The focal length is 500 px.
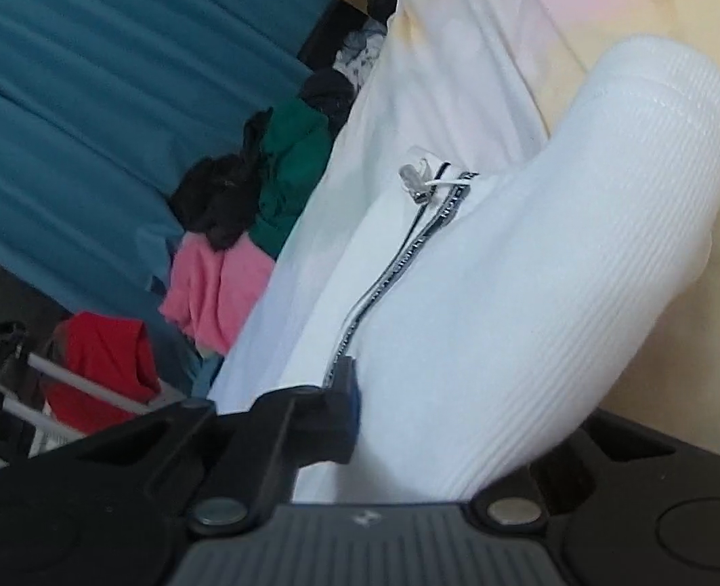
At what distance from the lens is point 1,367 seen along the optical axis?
97.0cm

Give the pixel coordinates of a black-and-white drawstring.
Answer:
(401,260)

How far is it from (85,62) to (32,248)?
58.8cm

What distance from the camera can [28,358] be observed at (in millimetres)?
1096

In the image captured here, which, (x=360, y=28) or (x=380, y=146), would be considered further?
(x=360, y=28)

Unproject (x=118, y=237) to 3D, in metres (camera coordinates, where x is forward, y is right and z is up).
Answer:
(1.418, -0.741, 0.160)

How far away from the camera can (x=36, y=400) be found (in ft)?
3.525

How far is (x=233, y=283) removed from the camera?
1193 millimetres

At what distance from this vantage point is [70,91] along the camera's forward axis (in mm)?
1271

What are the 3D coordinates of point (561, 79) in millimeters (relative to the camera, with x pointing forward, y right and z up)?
(257, 117, 122)

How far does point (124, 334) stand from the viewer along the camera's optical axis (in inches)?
46.92

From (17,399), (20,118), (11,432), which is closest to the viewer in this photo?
(17,399)

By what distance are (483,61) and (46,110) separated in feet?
4.762

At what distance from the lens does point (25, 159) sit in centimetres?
125.7

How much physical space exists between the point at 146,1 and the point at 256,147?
682 millimetres

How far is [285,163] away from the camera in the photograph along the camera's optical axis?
1038 mm

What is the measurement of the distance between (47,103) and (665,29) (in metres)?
1.592
